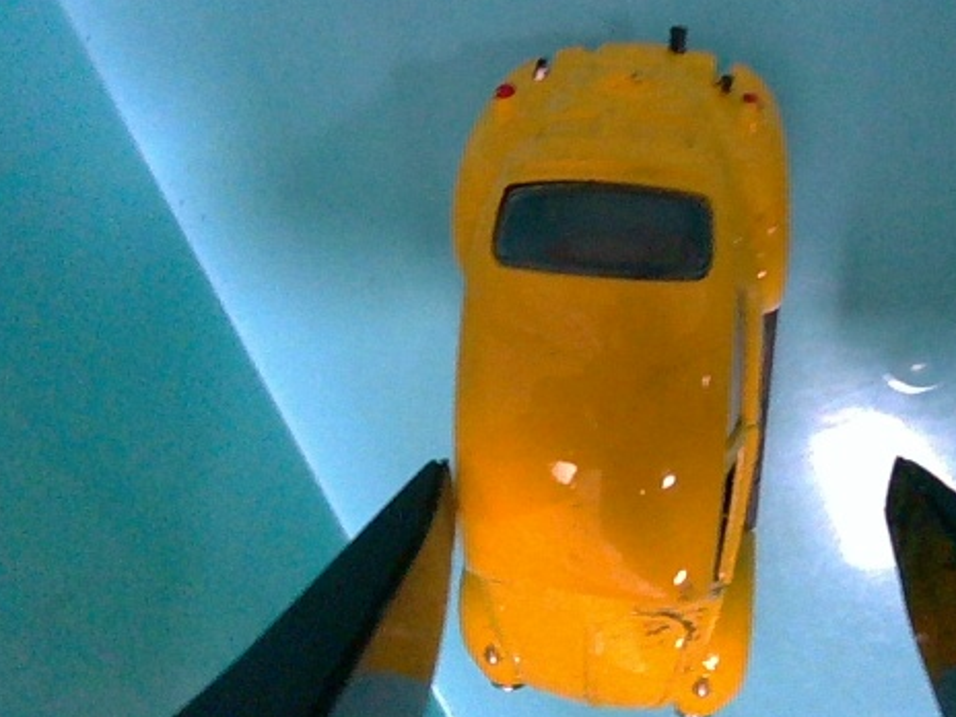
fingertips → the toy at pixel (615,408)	1.5 centimeters
